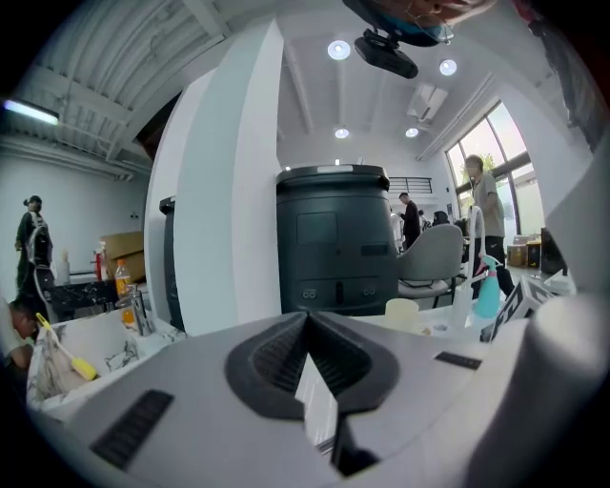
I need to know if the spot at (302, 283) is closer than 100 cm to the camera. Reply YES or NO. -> YES
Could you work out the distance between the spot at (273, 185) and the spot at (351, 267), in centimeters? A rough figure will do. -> Close to 40 cm.
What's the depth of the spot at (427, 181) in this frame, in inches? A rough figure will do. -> It's roughly 201 in from the lens.
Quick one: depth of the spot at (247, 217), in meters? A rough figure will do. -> Maybe 0.31 m.
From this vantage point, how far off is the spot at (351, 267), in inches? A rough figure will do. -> Looks like 20 in.
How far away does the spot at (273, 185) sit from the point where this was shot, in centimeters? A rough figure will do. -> Somewhere near 46 cm.
